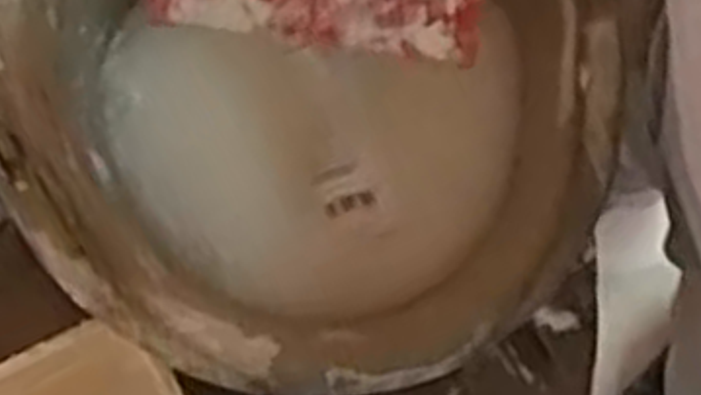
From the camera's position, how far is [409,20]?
529 mm

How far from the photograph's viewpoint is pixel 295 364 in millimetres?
527

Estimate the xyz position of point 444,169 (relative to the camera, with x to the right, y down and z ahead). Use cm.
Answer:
(4.1, -1.3, 62.8)

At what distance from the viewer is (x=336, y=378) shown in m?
0.53

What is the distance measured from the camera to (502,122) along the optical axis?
24.93 inches

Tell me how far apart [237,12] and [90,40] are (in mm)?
112

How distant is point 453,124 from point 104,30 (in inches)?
6.30

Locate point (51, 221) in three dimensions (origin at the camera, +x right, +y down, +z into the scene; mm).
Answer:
(-113, 9, 542)

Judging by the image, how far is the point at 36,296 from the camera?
717 millimetres

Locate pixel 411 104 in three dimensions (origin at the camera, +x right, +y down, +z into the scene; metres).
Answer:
(0.027, -0.041, 0.629)

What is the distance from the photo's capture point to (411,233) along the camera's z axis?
0.63 m

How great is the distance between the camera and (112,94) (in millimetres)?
634

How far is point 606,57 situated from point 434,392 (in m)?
0.14

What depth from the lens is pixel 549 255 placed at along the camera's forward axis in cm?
52.8

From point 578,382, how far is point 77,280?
258 millimetres

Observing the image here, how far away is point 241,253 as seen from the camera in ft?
2.17
